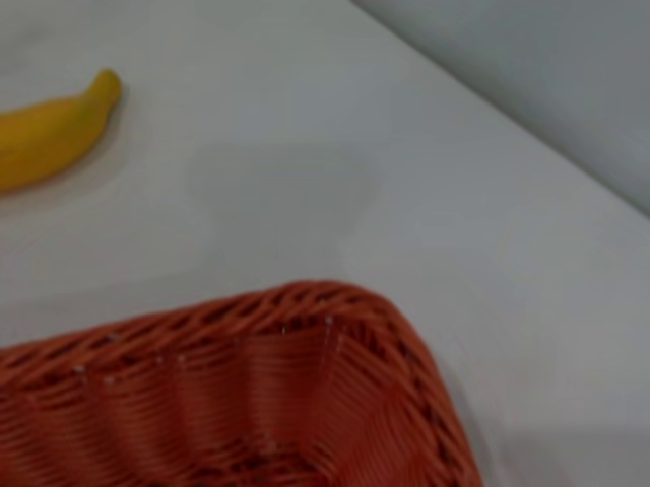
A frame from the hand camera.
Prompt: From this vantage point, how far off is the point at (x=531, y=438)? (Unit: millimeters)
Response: 294

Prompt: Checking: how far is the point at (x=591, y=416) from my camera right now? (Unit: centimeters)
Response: 30.2

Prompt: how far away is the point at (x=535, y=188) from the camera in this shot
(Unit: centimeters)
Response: 37.1

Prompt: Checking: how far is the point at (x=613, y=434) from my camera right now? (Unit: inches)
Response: 11.7

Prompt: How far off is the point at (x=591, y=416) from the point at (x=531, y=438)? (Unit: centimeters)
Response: 3.4

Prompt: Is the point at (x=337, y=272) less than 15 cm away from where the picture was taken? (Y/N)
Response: N

